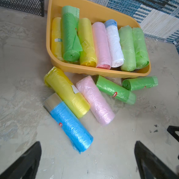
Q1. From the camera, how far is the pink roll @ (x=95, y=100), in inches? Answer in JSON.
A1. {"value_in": 10.9}

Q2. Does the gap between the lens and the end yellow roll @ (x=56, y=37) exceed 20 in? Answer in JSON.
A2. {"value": false}

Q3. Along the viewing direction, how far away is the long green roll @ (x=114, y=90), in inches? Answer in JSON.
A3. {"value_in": 12.4}

